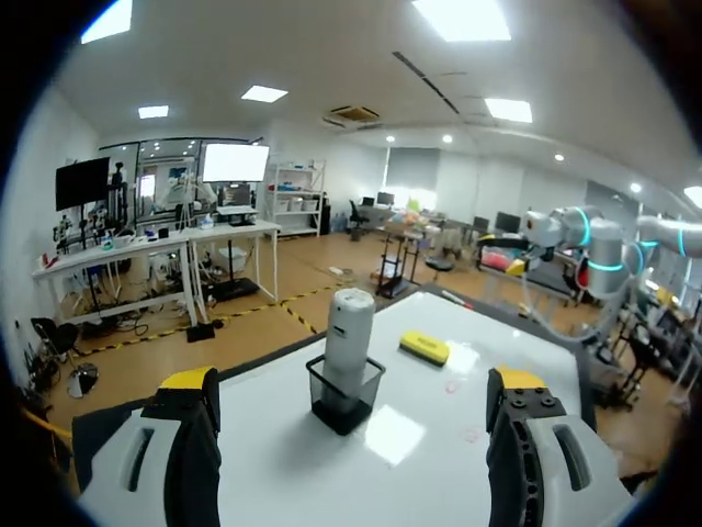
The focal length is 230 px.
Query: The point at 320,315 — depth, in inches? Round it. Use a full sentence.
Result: The point at 320,315 is at a depth of 81 inches.
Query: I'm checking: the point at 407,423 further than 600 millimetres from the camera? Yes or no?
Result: no
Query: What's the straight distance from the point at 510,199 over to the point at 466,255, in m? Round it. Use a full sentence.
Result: As the crow flies, the point at 510,199 to the point at 466,255 is 1.55 metres.
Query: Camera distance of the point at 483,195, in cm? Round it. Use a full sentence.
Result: In this image, the depth of the point at 483,195 is roughly 415 centimetres.
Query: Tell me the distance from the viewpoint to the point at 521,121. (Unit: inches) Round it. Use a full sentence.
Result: The depth of the point at 521,121 is 87 inches.
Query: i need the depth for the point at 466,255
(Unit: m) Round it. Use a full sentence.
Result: From the lens, the point at 466,255 is about 4.23 metres away.
